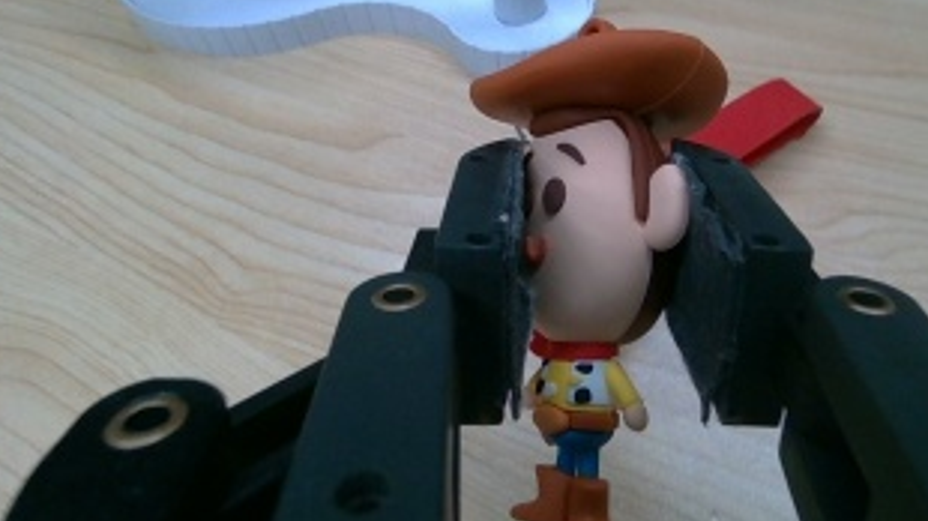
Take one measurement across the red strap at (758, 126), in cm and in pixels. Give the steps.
Real size ≈ 2.0 cm
Edge pixels: (739, 95), (772, 149)
Apparent size = √((772 − 739)² + (149 − 95)²) = 63 px
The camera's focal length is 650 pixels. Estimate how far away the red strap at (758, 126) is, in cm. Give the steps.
Distance from the camera = focal length × real size / apparent size = 650 × 2.0 / 63 = 20.6 cm
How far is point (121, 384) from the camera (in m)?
0.180
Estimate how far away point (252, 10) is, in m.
0.272
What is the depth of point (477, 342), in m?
0.078
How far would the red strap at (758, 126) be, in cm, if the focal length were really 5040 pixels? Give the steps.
Distance from the camera = focal length × real size / apparent size = 5040 × 2.0 / 63 = 160.0 cm
